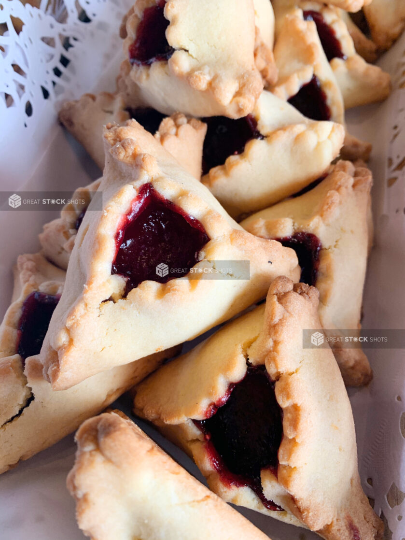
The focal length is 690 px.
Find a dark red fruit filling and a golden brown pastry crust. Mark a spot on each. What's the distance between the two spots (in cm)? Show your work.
Dark red fruit filling: at (245, 433), depth ~ 18.4 cm
Golden brown pastry crust: at (149, 297), depth ~ 17.6 cm
Gap in the image plane ~ 4.4 cm
Depth gap = 18.4 - 17.6 = 0.8 cm
Distance = sqrt(gap in the image plane**2 + depth gap**2) = sqrt(4.4**2 + 0.8**2) = 4.5 cm
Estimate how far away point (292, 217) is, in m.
0.213
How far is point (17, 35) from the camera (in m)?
0.228
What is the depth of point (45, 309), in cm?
21.1
